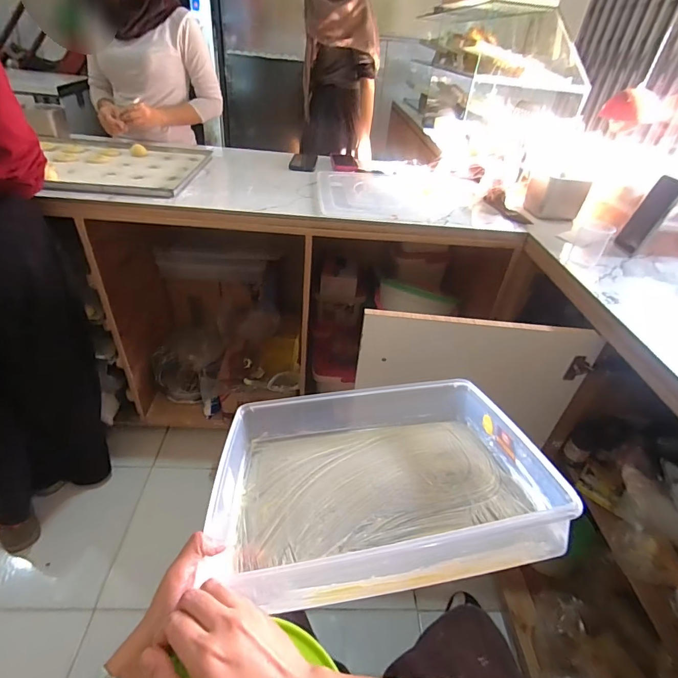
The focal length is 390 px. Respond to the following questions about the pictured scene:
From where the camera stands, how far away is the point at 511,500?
452 mm

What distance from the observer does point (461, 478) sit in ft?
1.612

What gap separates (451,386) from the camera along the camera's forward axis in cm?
62.0

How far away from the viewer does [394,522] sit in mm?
442

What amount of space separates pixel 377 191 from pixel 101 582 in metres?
1.263

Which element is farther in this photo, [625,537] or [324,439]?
[625,537]

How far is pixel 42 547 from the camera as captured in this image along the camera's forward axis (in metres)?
1.044

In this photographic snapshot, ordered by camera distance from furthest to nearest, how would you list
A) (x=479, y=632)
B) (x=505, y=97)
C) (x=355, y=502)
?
(x=505, y=97) > (x=479, y=632) > (x=355, y=502)

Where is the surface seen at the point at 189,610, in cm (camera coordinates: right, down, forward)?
(-11.0, 20.0, 29.0)

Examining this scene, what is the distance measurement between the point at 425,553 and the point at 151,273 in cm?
123.2

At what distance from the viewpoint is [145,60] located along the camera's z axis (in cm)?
123.2

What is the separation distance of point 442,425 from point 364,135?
4.888 feet

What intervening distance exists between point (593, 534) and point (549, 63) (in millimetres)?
1982

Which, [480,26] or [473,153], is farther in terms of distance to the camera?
[480,26]

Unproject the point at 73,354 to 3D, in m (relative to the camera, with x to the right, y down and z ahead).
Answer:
(-0.710, 0.040, 1.054)

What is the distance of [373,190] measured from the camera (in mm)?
1101

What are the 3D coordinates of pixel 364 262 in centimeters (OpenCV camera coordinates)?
(10.7, -32.2, 166.2)

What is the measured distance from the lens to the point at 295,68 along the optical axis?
2.219 meters

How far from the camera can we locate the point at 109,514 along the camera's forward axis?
1.140 metres

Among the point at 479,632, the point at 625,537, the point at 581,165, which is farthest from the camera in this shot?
the point at 581,165

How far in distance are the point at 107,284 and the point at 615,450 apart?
129.3 cm

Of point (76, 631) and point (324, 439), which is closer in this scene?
point (324, 439)

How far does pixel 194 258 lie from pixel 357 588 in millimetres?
1212
